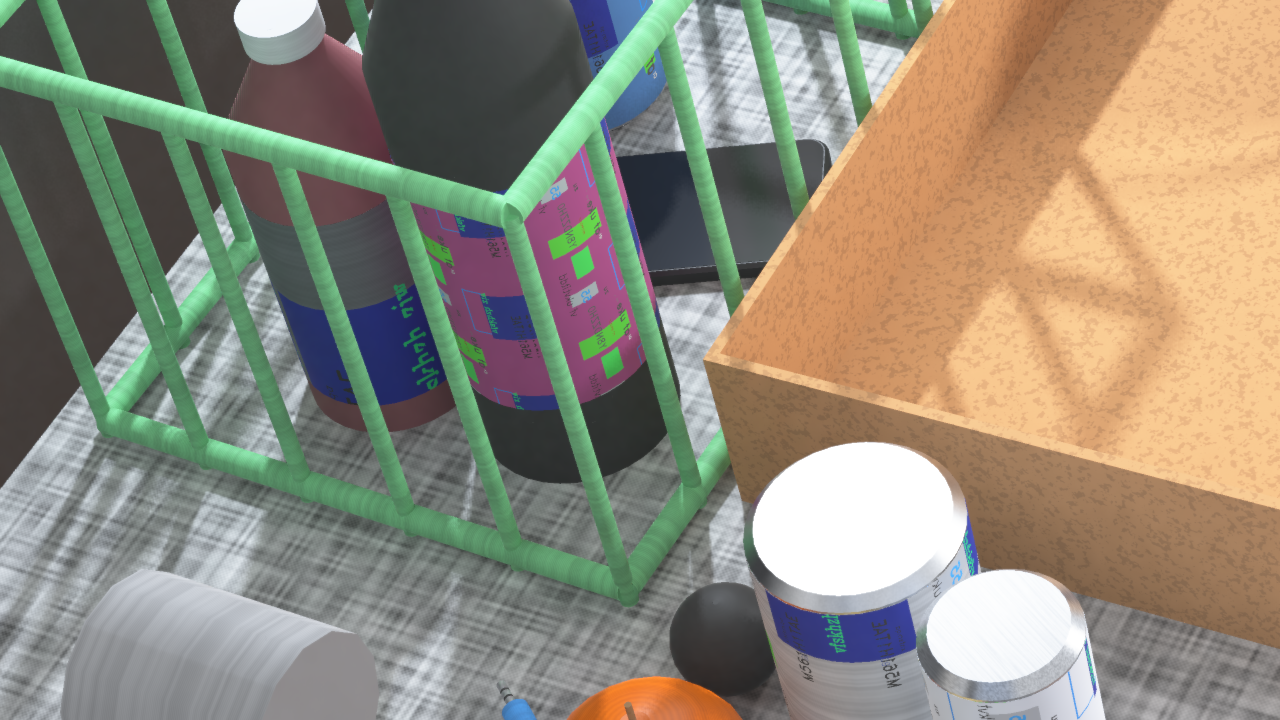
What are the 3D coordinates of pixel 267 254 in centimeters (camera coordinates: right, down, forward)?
(-13.6, -3.9, 162.5)

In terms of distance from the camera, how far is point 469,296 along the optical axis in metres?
1.574

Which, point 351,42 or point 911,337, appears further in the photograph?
point 351,42

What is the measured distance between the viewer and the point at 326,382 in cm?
166.4

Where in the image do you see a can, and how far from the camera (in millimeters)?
[855,575], 1430 millimeters

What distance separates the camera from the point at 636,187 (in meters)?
1.727

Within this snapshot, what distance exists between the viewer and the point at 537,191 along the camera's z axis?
57.30 inches

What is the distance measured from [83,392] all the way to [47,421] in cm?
14.1

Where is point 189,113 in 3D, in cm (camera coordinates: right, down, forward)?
(-15.3, -8.4, 151.3)

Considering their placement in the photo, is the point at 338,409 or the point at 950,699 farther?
the point at 338,409

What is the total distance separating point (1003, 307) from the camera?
5.413 feet

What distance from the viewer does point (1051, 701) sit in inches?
53.61

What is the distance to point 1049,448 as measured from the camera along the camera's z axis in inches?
59.00

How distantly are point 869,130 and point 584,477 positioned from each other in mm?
183

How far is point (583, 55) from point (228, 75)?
1.364ft

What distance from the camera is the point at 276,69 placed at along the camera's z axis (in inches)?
61.87
